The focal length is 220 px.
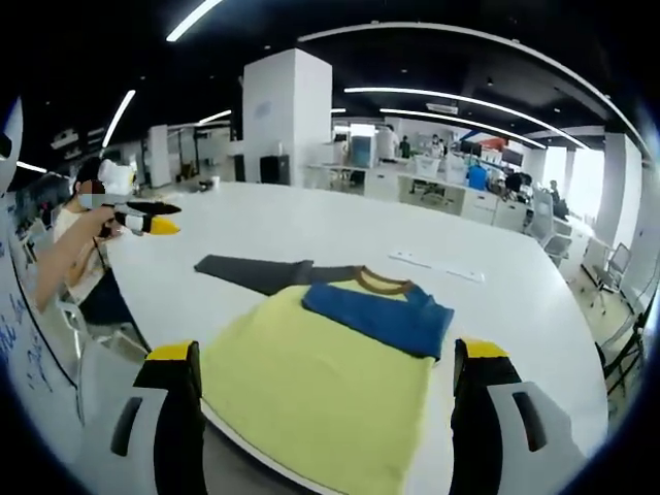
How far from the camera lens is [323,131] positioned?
314.6cm

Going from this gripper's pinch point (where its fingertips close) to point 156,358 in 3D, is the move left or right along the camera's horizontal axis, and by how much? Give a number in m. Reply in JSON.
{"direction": "left", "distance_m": 0.084}

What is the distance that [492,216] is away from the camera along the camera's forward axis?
1848 millimetres

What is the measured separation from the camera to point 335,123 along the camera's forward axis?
19.091ft

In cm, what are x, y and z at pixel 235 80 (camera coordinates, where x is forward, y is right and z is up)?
(270.9, -156.5, 289.7)

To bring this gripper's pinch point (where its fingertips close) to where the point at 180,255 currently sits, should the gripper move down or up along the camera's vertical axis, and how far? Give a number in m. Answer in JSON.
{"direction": "up", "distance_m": 0.034}

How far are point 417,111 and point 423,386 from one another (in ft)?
23.879

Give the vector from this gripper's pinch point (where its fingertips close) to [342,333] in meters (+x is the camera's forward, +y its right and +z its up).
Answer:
(0.237, 0.018, -0.094)

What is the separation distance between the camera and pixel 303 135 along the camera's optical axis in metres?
2.807

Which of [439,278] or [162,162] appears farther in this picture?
[162,162]

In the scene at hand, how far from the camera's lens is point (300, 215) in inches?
35.92

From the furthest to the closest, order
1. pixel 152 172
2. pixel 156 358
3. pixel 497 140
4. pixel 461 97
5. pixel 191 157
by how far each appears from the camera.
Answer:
pixel 191 157, pixel 152 172, pixel 497 140, pixel 461 97, pixel 156 358

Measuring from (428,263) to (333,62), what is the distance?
14.598 ft

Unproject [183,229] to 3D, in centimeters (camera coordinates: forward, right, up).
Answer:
(78.4, -60.7, 8.1)

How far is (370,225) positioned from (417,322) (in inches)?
19.81

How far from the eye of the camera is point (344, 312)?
408 millimetres

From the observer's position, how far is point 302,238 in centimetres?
70.7

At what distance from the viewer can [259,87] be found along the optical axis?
249.6 cm

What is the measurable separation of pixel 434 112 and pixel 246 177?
18.814 ft

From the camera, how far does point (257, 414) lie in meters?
0.222

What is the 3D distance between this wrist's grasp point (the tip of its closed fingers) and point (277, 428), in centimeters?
20.7

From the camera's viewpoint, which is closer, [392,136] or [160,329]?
[160,329]

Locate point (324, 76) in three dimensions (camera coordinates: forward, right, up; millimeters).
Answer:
(2702, -31, 2741)

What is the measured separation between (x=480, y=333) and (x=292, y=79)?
3.203 meters

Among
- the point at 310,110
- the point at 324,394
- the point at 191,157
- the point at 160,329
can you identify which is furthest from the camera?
the point at 191,157

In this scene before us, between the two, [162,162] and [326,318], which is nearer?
[326,318]

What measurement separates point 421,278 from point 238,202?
987 mm
